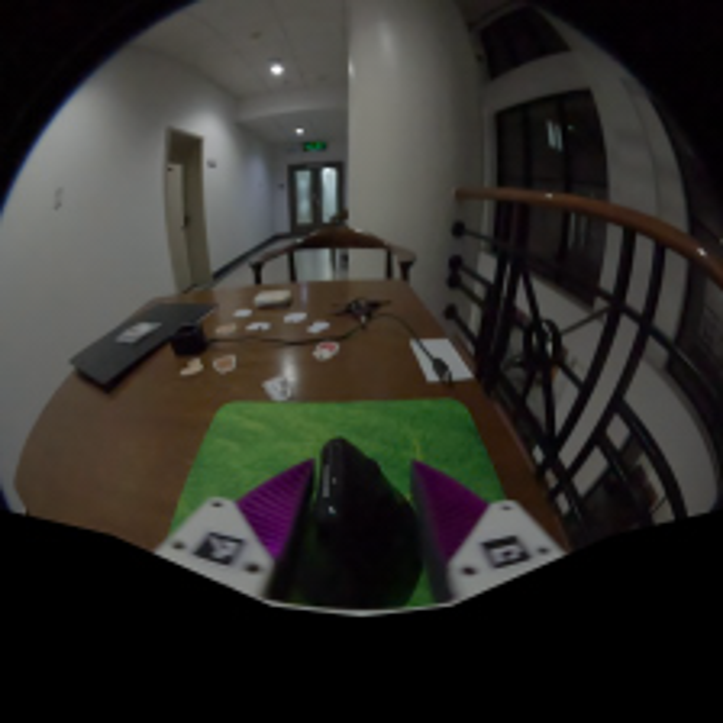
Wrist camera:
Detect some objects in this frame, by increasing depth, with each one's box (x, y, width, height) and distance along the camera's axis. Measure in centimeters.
green mouse pad: [168, 400, 336, 136], 22.9 cm
small sticker: [261, 378, 29, 22], 30.6 cm
black cable: [371, 313, 81, 74], 33.0 cm
small sticker: [181, 358, 22, 20], 34.2 cm
small sticker: [213, 355, 23, 19], 34.3 cm
black power adapter: [171, 323, 36, 32], 36.0 cm
white paper sheet: [410, 339, 64, 45], 37.9 cm
small sticker: [313, 342, 26, 20], 38.0 cm
wooden chair: [249, 226, 167, 58], 118.9 cm

